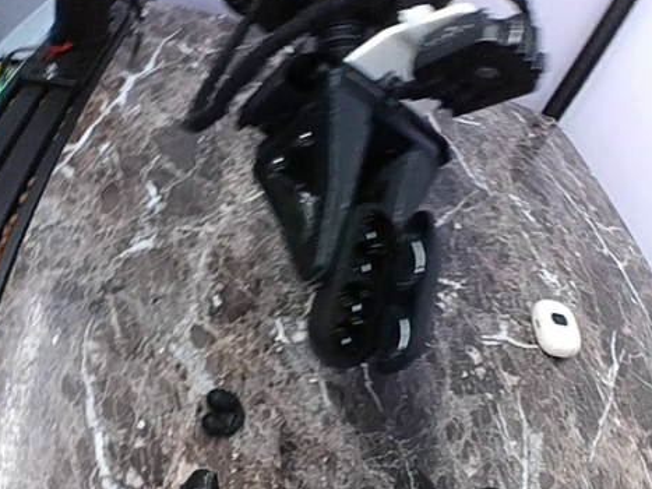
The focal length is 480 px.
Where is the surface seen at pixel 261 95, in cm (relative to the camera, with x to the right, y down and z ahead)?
(-3.0, -7.1, 22.0)

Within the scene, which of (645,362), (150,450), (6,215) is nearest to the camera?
(150,450)

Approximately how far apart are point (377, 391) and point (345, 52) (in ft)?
0.67

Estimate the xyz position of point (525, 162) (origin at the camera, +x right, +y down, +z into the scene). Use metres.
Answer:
(0.269, -0.110, 0.602)

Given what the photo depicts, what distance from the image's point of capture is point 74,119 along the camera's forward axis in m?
0.36

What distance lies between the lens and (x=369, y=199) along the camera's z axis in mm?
228

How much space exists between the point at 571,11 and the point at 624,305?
1.715 ft

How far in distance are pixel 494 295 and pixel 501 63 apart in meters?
0.27

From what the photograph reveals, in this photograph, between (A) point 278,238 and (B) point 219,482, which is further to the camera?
(A) point 278,238

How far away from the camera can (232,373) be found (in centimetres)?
27.0

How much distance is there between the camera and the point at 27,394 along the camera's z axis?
0.701 feet

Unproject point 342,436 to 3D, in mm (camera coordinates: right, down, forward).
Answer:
(11, 113, 267)

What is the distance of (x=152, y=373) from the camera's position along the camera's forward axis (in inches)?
9.88

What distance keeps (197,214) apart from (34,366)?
16.3 cm

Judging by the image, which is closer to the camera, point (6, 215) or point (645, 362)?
point (6, 215)

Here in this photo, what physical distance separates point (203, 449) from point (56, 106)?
31.7 cm

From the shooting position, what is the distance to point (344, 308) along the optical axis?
174 millimetres

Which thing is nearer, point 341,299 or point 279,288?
point 341,299

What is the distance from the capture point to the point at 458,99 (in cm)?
19.3

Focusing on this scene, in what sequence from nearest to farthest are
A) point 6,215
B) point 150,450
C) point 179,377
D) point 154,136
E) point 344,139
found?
point 344,139
point 150,450
point 179,377
point 6,215
point 154,136

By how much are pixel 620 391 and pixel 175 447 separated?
1.262 ft

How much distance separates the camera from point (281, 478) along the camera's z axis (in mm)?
237

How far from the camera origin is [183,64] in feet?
1.56
